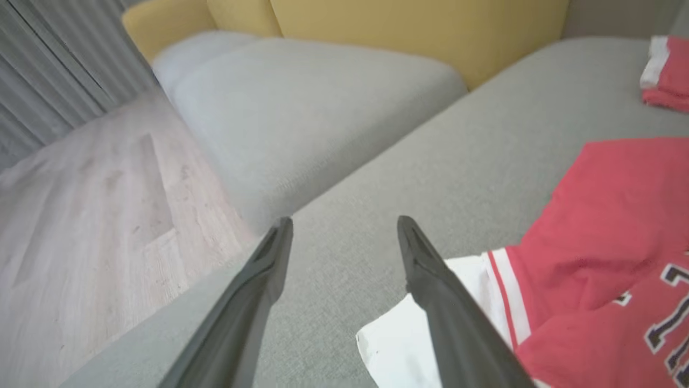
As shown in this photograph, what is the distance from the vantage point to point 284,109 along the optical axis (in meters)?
0.579

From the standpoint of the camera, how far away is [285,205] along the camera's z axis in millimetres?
469

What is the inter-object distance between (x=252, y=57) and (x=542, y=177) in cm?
104.1

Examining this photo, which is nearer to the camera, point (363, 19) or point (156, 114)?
point (363, 19)

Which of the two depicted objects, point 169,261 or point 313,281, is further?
point 169,261

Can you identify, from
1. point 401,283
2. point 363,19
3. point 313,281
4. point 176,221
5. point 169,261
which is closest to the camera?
point 401,283

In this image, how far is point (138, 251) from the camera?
3.120 ft

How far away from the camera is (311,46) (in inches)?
36.00

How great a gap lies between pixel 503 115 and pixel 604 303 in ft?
0.899

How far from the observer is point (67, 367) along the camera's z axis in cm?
70.0

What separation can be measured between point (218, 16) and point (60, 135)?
6.705 ft

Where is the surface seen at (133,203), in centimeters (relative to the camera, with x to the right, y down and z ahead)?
(-98.4, -1.0, 119.4)

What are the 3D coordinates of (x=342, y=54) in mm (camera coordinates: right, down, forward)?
(-6, -442, 763)

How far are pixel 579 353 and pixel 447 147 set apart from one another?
25.9cm

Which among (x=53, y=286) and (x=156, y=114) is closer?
(x=53, y=286)

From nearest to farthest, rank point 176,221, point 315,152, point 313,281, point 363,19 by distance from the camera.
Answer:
point 313,281, point 315,152, point 363,19, point 176,221

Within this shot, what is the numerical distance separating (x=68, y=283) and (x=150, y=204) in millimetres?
408

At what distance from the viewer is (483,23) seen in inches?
21.33

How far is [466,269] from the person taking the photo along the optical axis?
21.0 centimetres

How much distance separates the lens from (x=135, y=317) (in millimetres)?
758

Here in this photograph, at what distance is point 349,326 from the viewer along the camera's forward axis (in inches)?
8.56

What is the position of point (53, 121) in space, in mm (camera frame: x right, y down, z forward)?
(-2749, -793, 2315)

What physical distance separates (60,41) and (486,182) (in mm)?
3515
